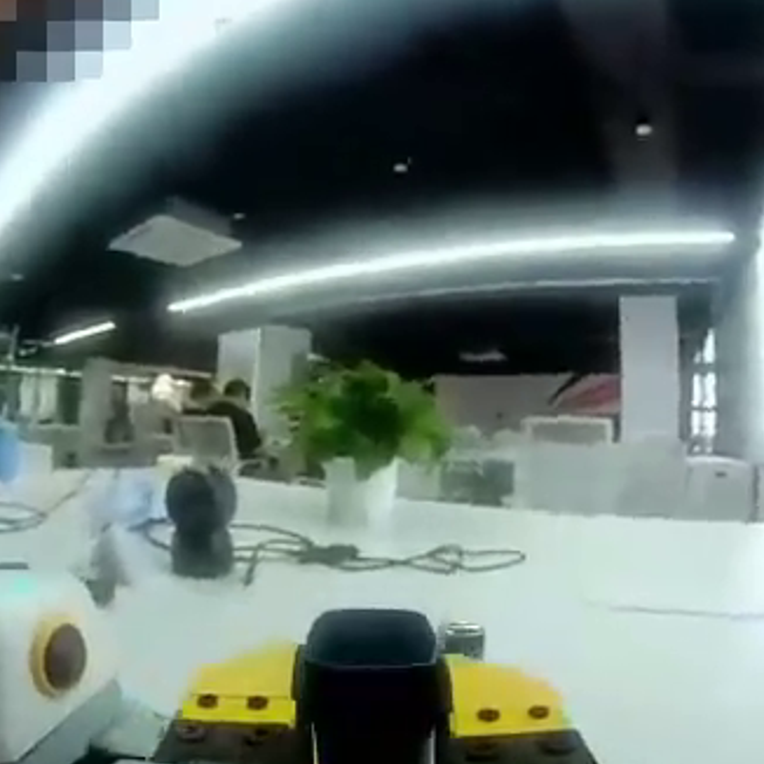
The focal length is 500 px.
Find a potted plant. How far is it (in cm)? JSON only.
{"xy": [357, 418], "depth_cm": 89.8}
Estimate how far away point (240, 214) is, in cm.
352.7
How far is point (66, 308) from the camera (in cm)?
469.2
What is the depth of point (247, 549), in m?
0.687
